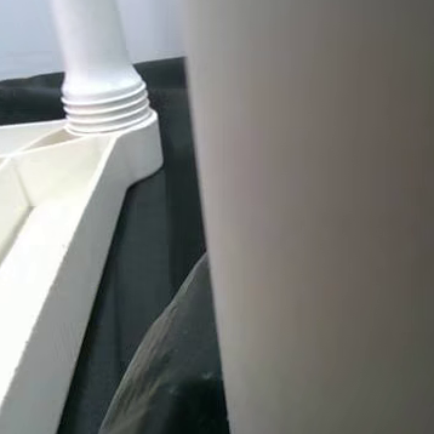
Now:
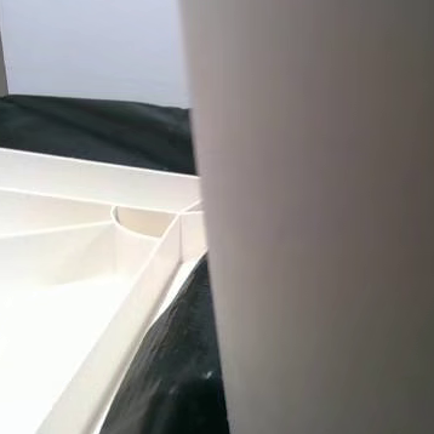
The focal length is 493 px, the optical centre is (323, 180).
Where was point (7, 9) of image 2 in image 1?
out of view
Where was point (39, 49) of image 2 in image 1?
out of view
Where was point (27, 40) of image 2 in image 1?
out of view
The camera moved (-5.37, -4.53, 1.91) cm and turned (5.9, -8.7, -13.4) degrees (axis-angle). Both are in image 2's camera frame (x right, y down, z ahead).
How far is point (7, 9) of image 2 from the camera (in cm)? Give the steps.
Same point in image 1: out of view, so can't triangulate
Depth ≈ 48.2 cm
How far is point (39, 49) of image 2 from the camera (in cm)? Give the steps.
Same point in image 1: out of view, so can't triangulate
Depth ≈ 49.4 cm
